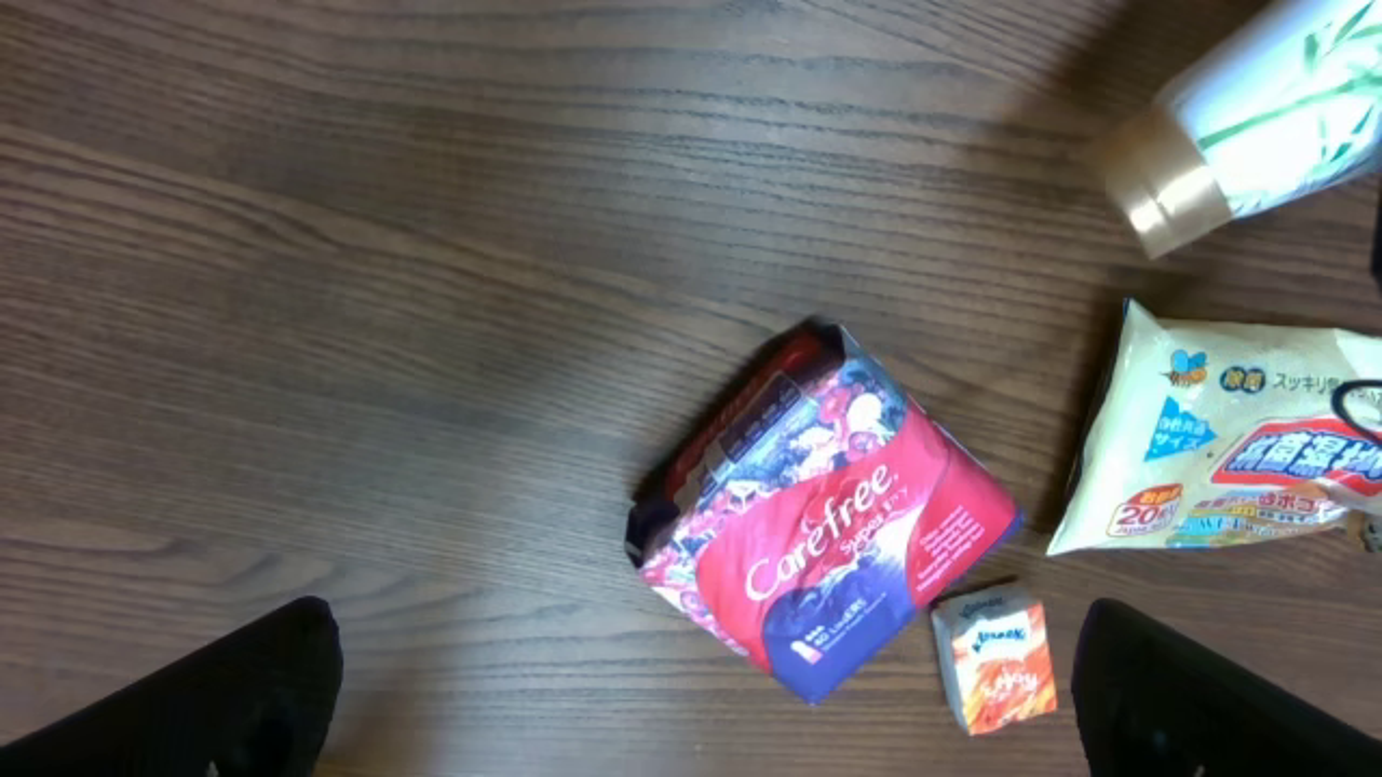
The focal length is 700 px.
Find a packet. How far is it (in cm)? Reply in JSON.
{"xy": [817, 514], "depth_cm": 27.7}
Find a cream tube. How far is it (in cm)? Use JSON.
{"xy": [1255, 130], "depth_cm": 22.3}
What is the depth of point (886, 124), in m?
0.289
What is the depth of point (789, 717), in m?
0.393
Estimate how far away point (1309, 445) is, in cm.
31.8
